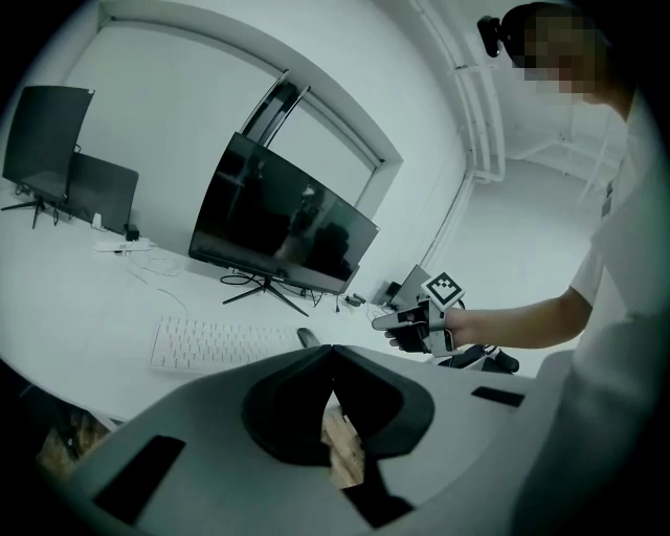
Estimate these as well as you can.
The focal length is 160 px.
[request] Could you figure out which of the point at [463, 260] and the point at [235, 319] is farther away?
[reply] point at [463, 260]
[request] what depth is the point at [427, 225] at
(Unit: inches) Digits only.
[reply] 54.0
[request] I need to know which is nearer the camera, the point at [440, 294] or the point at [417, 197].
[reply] point at [440, 294]
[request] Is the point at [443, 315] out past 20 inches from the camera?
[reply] No.
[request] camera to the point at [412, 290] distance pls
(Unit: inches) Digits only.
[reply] 47.8
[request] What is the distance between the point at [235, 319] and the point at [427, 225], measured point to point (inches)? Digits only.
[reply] 64.8
